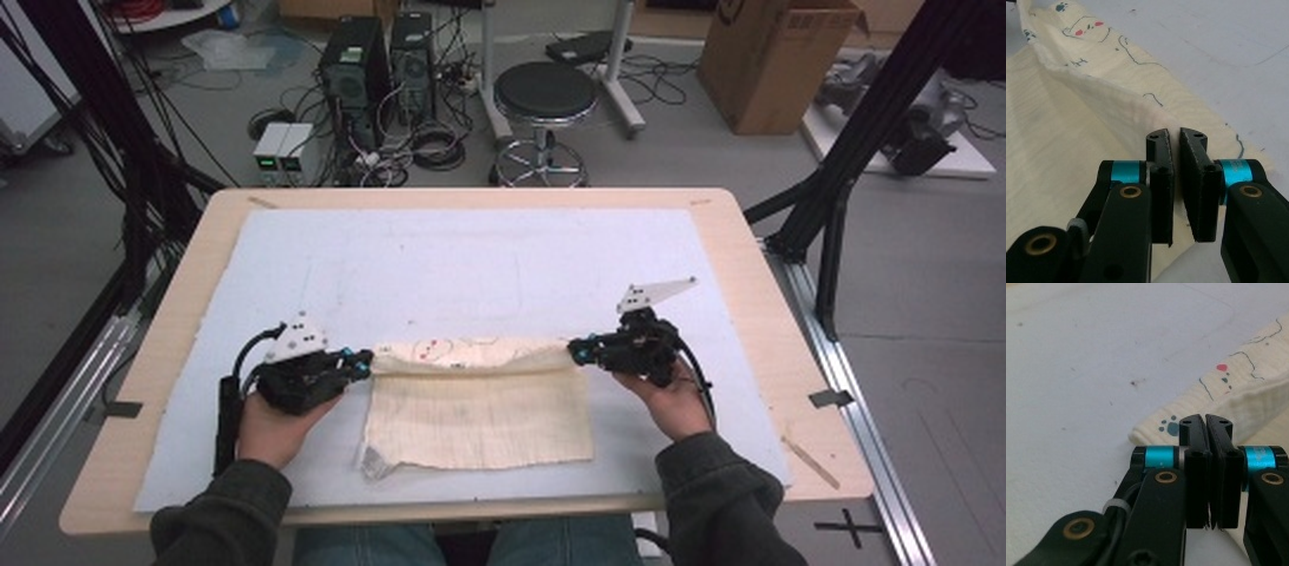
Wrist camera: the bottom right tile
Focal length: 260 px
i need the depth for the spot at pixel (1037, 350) ~10.0 inches
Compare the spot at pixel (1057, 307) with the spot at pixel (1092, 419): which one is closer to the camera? the spot at pixel (1092, 419)
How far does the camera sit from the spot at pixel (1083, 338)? ~10.3 inches
